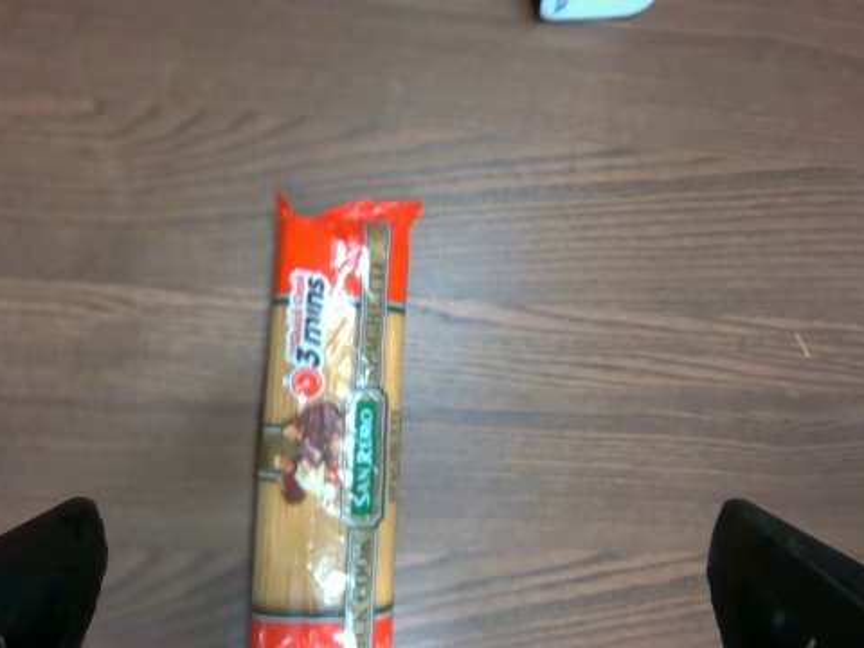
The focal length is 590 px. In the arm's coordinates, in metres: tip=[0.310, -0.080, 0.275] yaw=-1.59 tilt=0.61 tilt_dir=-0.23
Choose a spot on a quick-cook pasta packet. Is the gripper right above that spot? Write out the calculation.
Quick-cook pasta packet: at (330, 441)
Spot straight below the gripper: (332, 439)
Gap right in the image ≈ -0.001 m
Gap up in the image ≈ -0.001 m
Image right, in the arm's axes = (cos(yaw), sin(yaw)) = (cos(-1.59), sin(-1.59)) = (-0.019, -1.000)
Image up, in the arm's axes = (-sin(yaw), cos(yaw)) = (1.000, -0.019)
Move = gap right × image right + gap up × image up = -0.001 × (-0.019, -1.000) + (-0.001) × (1.000, -0.019) = (-0.001, 0.001) m
Target = tip + move = (0.310, -0.080) + (-0.001, 0.001) = (0.309, -0.079) m
Distance to move = √((-0.001)² + 0.001²) = 0.001 m
Lined up (within 0.02 m)? 0.001 < 0.02, so yes
